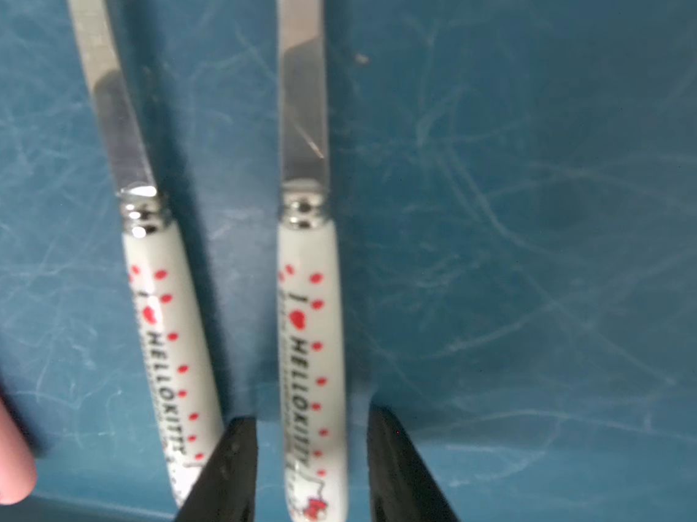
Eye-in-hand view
The sideways and vertical offset from the gripper's axis to the blue tray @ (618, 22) is 43mm to the right and 83mm up.
